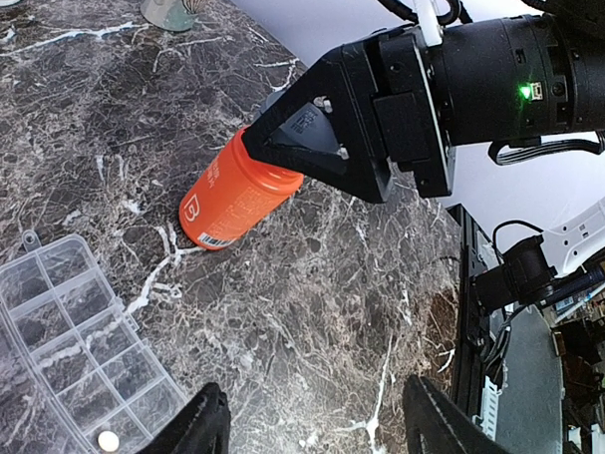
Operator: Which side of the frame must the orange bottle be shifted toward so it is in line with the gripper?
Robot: right
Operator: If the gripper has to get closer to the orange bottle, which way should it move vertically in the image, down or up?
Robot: up
